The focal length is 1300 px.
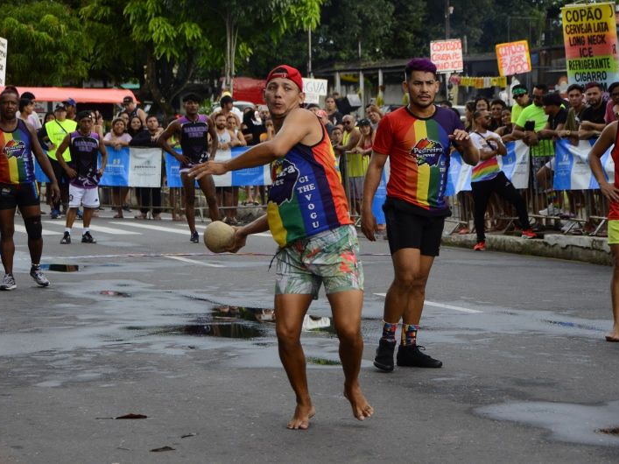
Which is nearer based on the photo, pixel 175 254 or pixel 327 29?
pixel 175 254

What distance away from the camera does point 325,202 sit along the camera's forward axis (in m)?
6.67

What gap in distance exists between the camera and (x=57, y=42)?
164 feet

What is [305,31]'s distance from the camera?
70.6 m

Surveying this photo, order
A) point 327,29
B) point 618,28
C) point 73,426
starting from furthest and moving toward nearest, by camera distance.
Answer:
point 327,29 → point 618,28 → point 73,426

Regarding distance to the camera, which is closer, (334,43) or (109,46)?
(109,46)

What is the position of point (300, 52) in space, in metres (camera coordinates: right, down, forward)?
(-0.47, -9.73, 70.07)

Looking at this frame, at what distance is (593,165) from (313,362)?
303 centimetres

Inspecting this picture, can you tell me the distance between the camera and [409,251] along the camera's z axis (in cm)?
831

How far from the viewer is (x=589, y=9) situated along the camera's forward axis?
17484 millimetres

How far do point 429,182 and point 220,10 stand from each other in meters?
39.4

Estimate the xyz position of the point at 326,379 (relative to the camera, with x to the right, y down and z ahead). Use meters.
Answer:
(0.10, 0.89, 7.82)

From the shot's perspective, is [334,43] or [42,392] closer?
[42,392]

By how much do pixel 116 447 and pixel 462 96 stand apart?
6460 cm

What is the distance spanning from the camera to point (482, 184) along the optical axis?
17302 millimetres

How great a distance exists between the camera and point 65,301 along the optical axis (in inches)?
462

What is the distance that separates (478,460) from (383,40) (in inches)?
2798

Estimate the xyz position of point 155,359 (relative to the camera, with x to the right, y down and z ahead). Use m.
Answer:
(-1.02, 0.84, 8.58)

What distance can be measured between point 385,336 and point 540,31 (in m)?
51.9

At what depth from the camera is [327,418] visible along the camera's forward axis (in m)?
6.78

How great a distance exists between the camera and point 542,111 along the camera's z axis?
18158 millimetres

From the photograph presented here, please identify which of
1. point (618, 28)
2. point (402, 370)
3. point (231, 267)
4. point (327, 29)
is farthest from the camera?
point (327, 29)

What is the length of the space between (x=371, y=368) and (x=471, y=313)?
9.07ft
